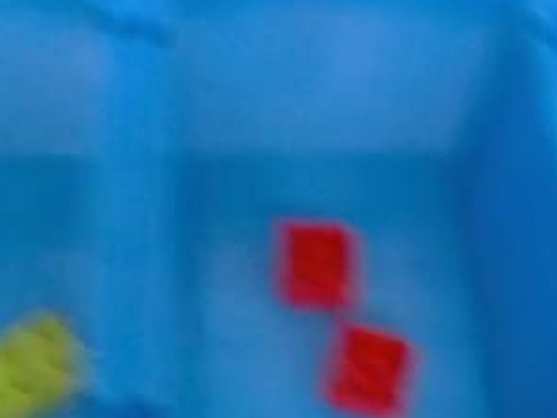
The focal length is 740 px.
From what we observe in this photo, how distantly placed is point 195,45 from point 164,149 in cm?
7.7

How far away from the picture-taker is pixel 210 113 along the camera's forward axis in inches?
13.49

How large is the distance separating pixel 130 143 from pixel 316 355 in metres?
0.132

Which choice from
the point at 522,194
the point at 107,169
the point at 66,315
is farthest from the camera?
the point at 66,315

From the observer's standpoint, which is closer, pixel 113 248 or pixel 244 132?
pixel 113 248

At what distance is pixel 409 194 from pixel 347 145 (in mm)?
39

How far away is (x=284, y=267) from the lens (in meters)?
0.319

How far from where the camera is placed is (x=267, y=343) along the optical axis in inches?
12.70

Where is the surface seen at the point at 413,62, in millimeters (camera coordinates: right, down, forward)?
(58, -62, 320)

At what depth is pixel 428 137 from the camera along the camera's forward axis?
36.6 cm

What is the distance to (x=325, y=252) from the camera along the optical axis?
12.63 inches

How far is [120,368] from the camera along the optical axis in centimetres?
20.3

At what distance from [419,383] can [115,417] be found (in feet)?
0.527

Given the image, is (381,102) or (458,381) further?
(381,102)

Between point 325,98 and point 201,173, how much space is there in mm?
71

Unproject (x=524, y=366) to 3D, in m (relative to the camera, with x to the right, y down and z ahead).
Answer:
(0.095, 0.061, 0.274)

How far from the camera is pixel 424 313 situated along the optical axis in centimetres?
33.2

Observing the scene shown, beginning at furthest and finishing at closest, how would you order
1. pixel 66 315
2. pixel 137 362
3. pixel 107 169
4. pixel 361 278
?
1. pixel 361 278
2. pixel 66 315
3. pixel 107 169
4. pixel 137 362

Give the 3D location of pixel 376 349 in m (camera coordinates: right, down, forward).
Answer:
(0.041, 0.058, 0.299)

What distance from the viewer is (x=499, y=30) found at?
0.299 metres

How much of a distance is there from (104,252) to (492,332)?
0.566 ft

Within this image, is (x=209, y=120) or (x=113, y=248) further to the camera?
(x=209, y=120)

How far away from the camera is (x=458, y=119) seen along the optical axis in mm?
351
